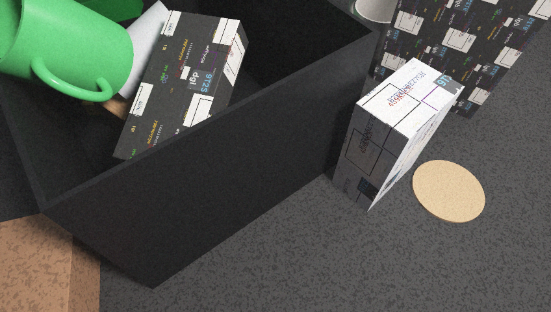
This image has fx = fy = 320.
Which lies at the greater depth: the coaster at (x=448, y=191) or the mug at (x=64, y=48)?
the coaster
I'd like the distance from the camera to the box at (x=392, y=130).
31.1 cm
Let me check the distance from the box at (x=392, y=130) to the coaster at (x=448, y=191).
20.3 cm
